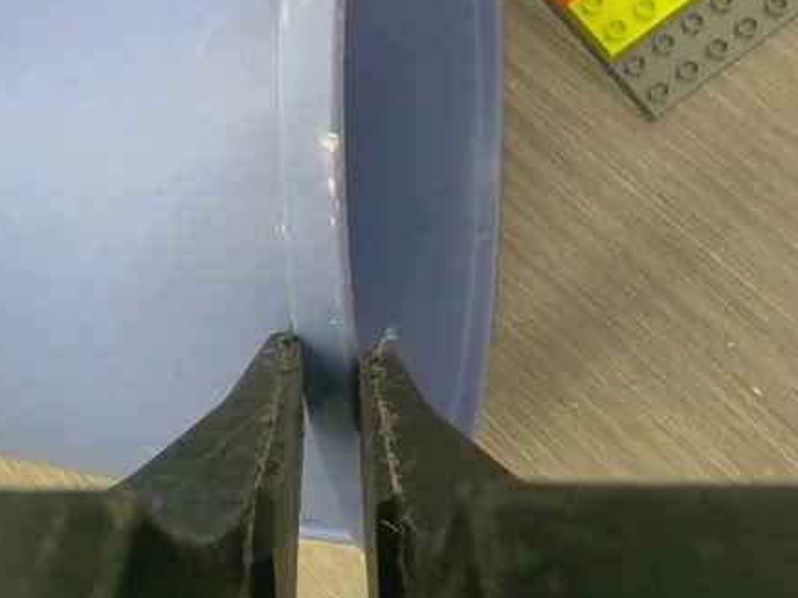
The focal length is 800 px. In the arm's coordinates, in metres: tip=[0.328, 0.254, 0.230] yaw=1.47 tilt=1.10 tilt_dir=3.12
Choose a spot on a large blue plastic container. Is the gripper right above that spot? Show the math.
Large blue plastic container: at (41, 109)
Where the gripper would land: (332, 361)
Error right in the picture ≈ -0.053 m
Error up in the picture ≈ 0.045 m
Picture right, in the arm's axes = (cos(yaw), sin(yaw)) = (cos(1.47), sin(1.47)) = (0.101, 0.995)
Picture up, in the arm's axes = (-sin(yaw), cos(yaw)) = (-0.995, 0.101)
Move = error right × picture right + error up × picture up = -0.053 × (0.101, 0.995) + 0.045 × (-0.995, 0.101) = (-0.050, -0.048) m
Goal = tip + move = (0.328, 0.254) + (-0.050, -0.048) = (0.278, 0.206) m
Distance to move = √((-0.050)² + (-0.048)²) = 0.069 m
Lined up (within 0.02 m)? 0.069 ≥ 0.02, so no
